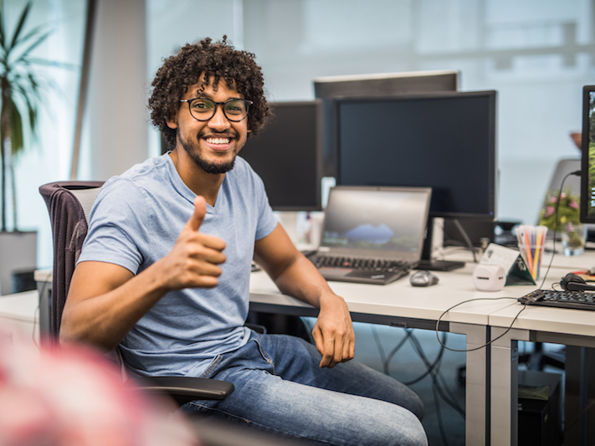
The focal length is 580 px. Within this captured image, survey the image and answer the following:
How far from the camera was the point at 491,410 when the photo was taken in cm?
130

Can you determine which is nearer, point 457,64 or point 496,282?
point 496,282

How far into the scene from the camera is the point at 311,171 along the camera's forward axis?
79.7 inches

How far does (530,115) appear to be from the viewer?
183 inches

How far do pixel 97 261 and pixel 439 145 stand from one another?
1.26 metres

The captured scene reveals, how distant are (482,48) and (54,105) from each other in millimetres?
3422

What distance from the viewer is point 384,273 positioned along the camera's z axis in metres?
1.73

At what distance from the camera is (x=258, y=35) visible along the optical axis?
573 centimetres

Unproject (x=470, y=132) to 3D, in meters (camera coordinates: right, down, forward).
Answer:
(0.56, -0.29, 1.89)

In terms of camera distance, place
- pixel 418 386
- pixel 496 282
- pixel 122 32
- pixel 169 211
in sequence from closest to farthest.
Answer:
pixel 169 211, pixel 496 282, pixel 418 386, pixel 122 32

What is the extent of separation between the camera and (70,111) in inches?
176

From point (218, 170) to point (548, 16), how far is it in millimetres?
4111

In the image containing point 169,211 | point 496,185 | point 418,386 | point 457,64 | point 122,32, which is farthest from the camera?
point 457,64

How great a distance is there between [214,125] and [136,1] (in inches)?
129

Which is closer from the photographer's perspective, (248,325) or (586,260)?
(248,325)

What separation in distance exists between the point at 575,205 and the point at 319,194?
916 millimetres

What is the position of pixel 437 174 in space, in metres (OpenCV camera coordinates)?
(0.47, -0.16, 1.96)

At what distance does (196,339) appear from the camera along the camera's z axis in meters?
1.27

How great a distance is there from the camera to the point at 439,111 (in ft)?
6.33

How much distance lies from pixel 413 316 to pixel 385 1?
14.3 feet

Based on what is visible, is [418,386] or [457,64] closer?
[418,386]

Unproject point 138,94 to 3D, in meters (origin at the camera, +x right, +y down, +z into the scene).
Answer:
(-1.17, -0.95, 4.27)

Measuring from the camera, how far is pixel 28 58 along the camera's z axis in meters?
3.93
